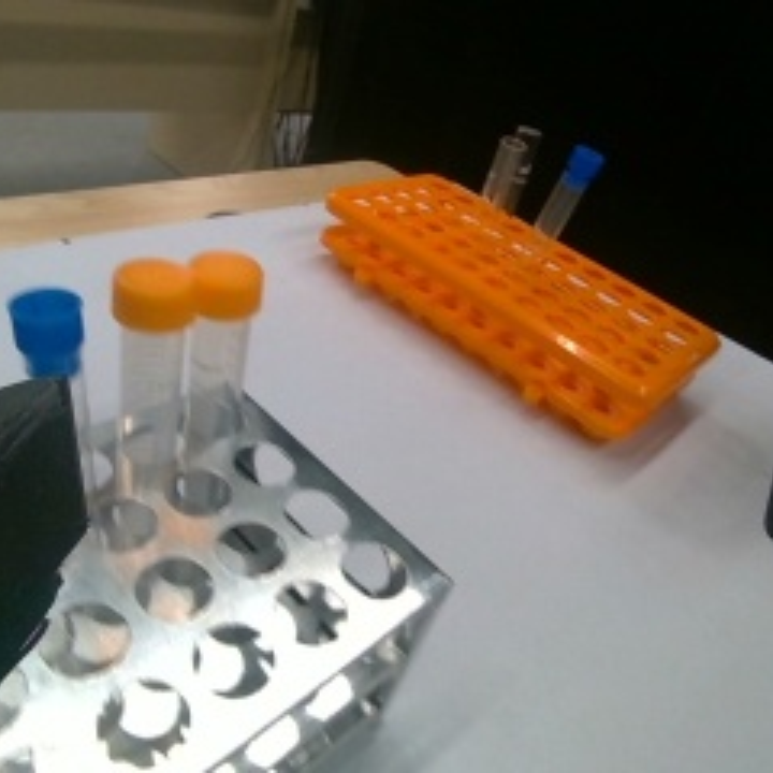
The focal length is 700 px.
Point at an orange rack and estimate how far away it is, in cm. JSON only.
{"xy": [594, 346], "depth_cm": 38.5}
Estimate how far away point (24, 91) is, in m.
1.458
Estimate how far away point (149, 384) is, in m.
0.184
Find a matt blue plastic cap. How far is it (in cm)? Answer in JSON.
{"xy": [584, 159], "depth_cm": 37.3}
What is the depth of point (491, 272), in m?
0.420
